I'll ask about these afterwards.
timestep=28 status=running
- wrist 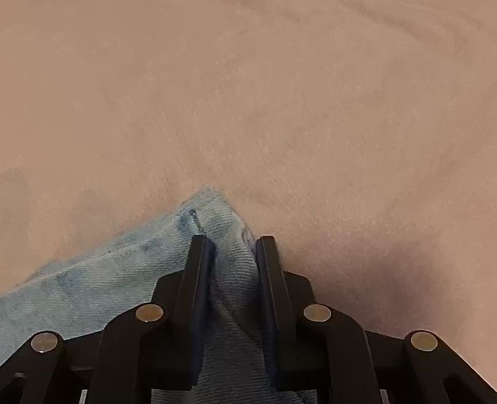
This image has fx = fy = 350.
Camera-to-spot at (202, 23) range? 7.9 inches.
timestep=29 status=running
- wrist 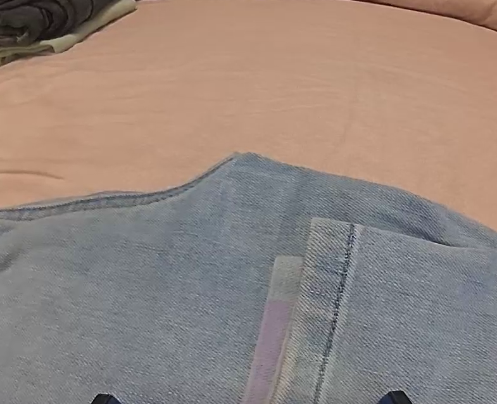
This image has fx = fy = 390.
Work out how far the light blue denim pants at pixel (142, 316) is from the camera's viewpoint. 5.2 inches.
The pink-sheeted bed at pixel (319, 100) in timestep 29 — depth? 10.1 inches.
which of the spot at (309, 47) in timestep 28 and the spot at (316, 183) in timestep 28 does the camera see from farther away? The spot at (309, 47) in timestep 28.
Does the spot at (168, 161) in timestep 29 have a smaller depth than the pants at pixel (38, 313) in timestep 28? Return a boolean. False
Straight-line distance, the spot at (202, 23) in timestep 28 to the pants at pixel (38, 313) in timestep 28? 7.4 inches.
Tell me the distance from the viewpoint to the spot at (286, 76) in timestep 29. 11.3 inches.
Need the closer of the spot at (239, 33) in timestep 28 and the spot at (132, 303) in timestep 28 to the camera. The spot at (132, 303) in timestep 28.
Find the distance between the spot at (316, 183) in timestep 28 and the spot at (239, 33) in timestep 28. 4.4 inches.
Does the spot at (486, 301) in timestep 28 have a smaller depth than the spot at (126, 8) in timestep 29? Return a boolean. True
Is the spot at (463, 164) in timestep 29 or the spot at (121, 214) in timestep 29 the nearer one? The spot at (121, 214) in timestep 29.
